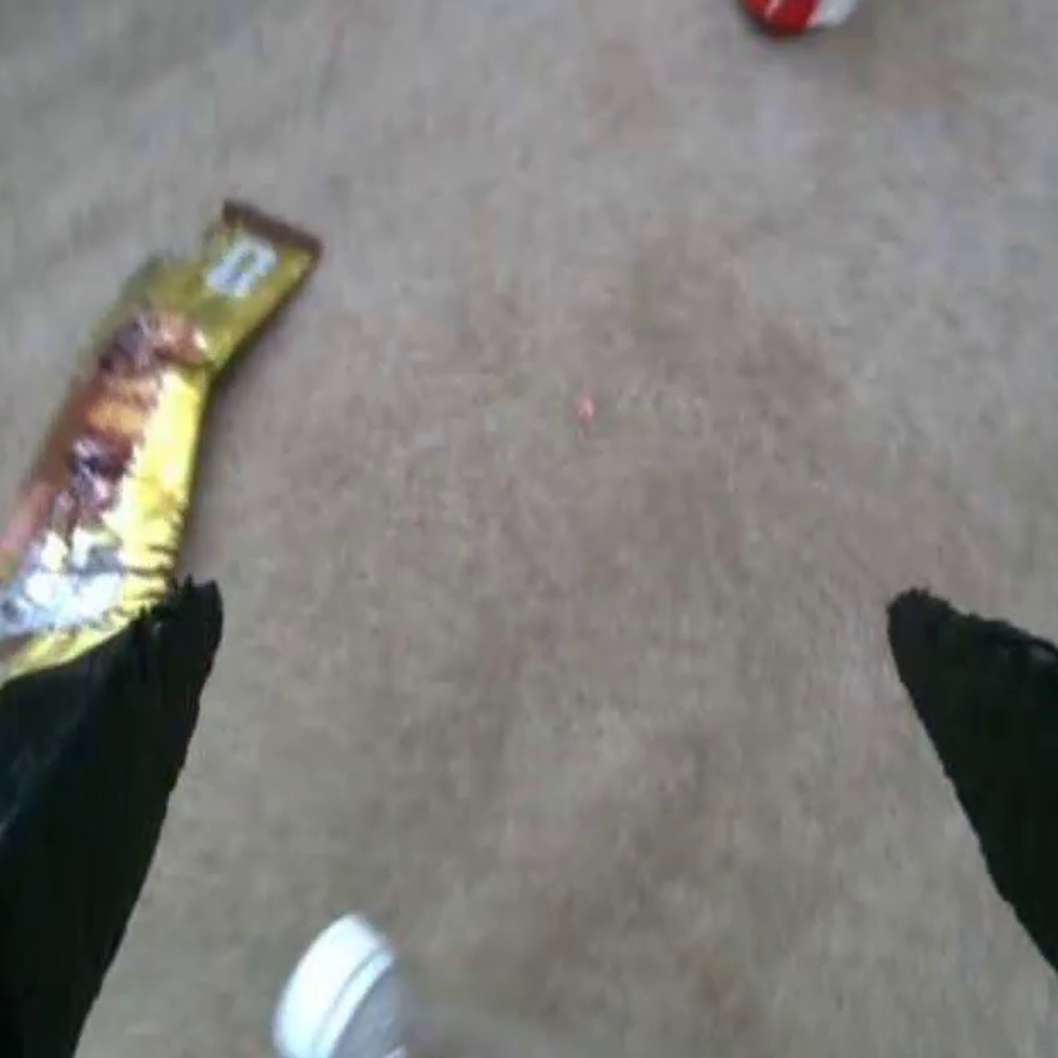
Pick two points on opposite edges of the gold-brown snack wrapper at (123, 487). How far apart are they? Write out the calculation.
Physical size ≈ 6.2 cm
Edge pixels: (39, 449), (187, 517)
Apparent size = √((187 - 39)² + (517 - 449)²) = 163 px
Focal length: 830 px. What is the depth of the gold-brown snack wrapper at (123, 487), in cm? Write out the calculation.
Distance from the camera = focal length × physical size / apparent size = 830 × 6.2 / 163 = 31.6 cm
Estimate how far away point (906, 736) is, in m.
0.276
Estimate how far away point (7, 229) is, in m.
0.377
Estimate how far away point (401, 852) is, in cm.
26.0
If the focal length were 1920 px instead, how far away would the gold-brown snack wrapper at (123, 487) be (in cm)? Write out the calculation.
Distance from the camera = focal length × physical size / apparent size = 1920 × 6.2 / 163 = 73.0 cm
